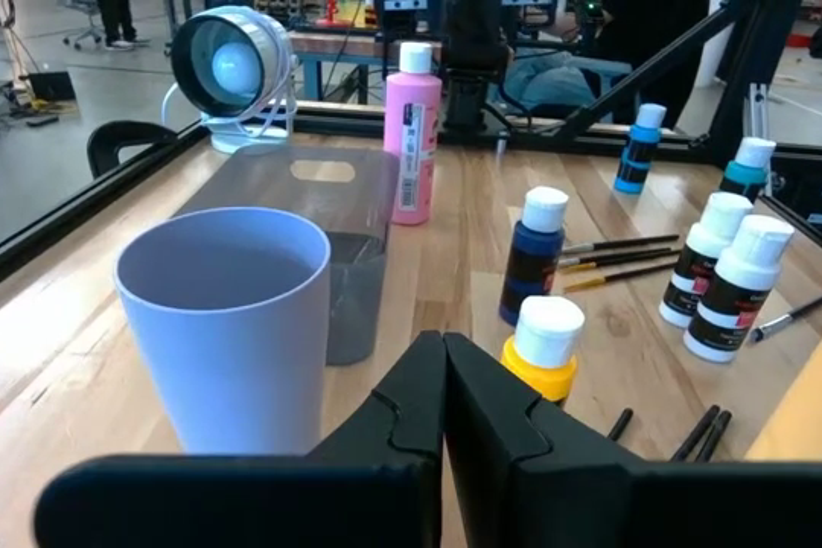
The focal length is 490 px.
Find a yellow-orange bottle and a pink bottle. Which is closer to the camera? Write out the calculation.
Yellow-orange bottle: at (539, 360), depth ~ 21.2 cm
Pink bottle: at (414, 84), depth ~ 43.0 cm
Compare the depths: 21.2 < 43.0
Answer: yellow-orange bottle
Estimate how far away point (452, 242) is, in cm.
46.9
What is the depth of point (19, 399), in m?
0.282
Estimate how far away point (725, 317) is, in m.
0.322
